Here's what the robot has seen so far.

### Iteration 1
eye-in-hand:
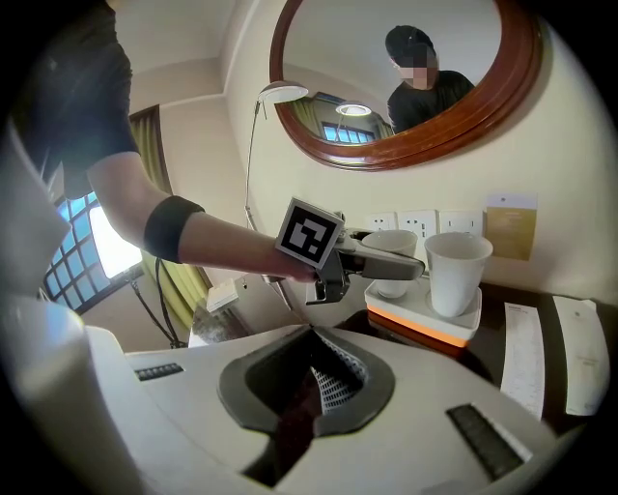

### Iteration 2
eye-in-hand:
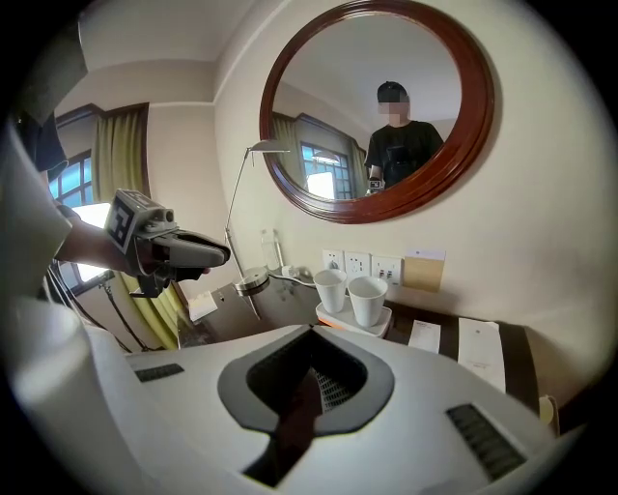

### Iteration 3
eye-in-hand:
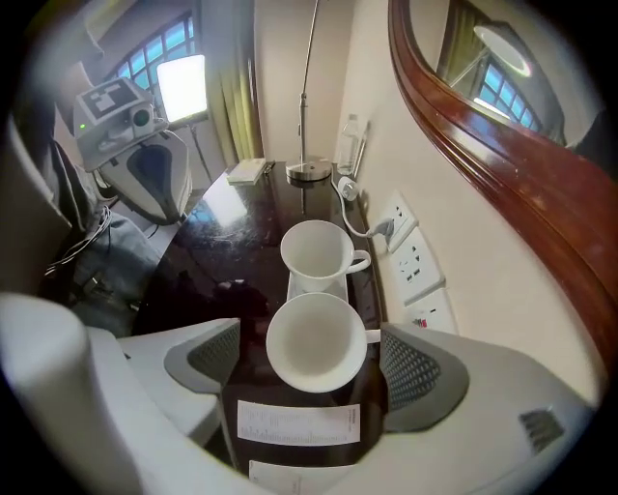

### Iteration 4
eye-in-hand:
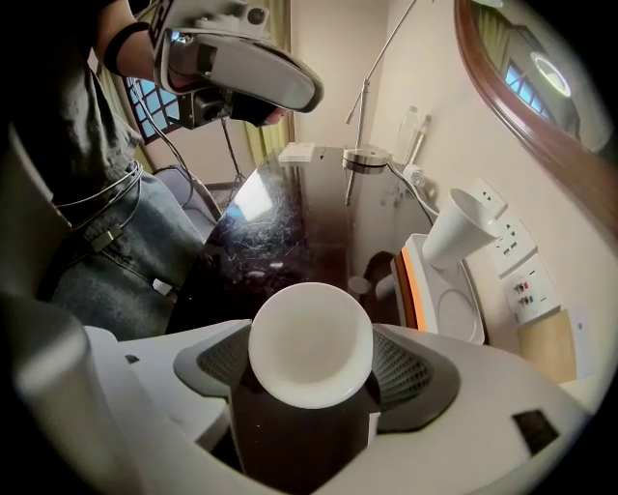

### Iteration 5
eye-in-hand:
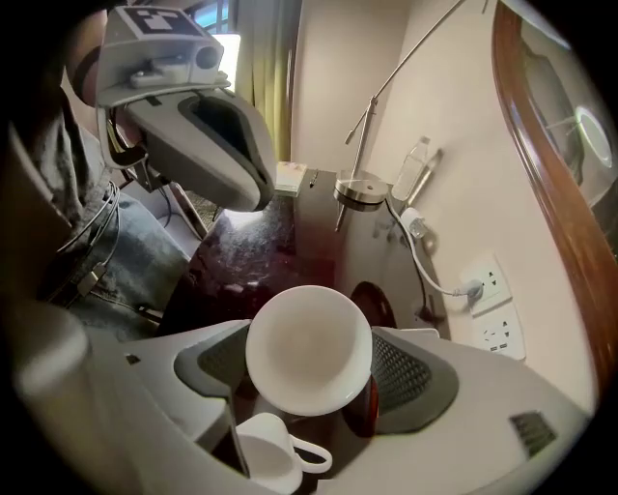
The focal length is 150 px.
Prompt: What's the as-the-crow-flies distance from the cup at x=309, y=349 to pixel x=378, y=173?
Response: 899 millimetres

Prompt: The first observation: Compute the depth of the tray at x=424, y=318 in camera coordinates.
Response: 160 millimetres

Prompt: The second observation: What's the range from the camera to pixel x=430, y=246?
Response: 295 millimetres

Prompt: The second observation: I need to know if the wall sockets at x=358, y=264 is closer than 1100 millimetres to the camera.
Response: Yes

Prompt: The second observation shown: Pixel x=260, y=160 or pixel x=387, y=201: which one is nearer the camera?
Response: Pixel x=387, y=201

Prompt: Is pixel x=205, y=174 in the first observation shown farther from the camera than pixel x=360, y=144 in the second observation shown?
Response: Yes

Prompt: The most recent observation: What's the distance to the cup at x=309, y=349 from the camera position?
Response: 86 millimetres

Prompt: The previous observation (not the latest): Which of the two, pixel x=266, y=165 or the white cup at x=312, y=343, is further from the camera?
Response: Pixel x=266, y=165

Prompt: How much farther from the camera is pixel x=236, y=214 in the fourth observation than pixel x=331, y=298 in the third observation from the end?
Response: 175 millimetres

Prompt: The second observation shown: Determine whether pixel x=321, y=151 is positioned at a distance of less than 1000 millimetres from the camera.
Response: Yes

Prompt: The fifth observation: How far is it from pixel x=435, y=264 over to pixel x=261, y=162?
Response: 423 millimetres

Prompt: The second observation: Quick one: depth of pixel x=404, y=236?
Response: 336 millimetres

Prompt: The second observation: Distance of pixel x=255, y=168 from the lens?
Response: 692 millimetres

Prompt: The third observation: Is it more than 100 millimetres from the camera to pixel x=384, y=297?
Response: Yes

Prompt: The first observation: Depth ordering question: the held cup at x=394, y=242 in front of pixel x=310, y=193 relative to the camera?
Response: Yes

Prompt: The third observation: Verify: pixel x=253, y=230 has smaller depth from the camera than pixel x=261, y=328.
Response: No

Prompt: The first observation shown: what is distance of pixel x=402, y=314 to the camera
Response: 191 millimetres

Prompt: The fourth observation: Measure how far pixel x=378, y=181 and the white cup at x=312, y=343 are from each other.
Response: 453 millimetres

